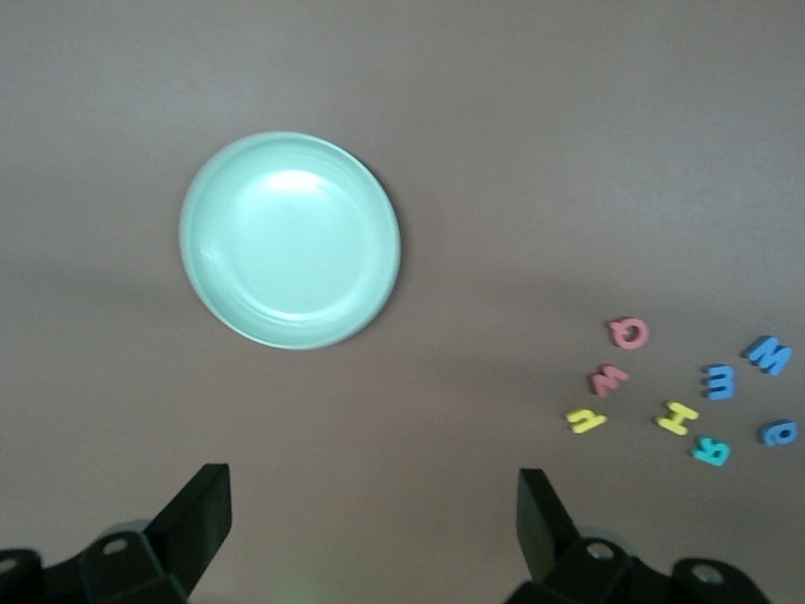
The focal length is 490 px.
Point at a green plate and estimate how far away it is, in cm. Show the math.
Position in the image: (289, 232)
Edges: (180, 240), (399, 240)
Size in the image = 399 - 180 = 219 px
Real size ≈ 20.2 cm
Distance from the camera = focal length * real size / size in the image = 490 * 20.2 / 219 = 45.2 cm
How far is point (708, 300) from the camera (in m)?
0.490
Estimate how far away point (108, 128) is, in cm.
44.9
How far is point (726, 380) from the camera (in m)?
0.503
